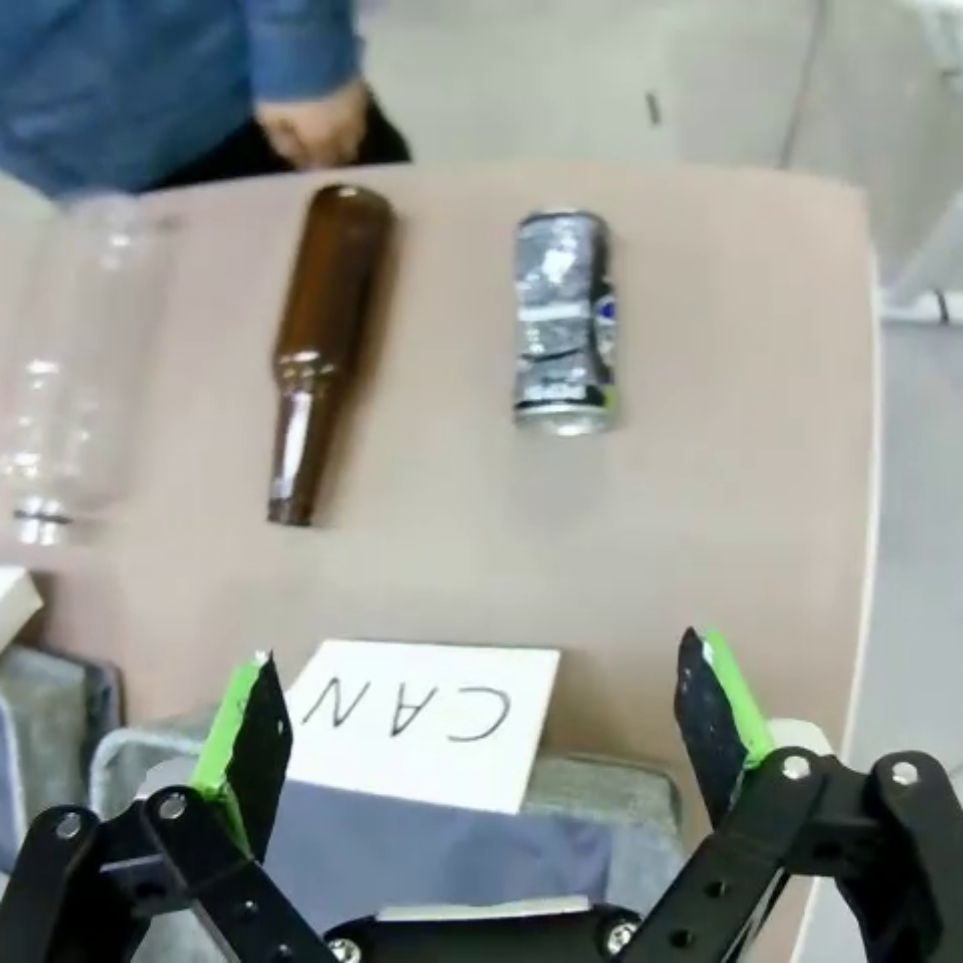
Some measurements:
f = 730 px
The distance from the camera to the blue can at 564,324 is 34.8 cm.
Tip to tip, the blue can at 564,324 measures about 11.7 cm.
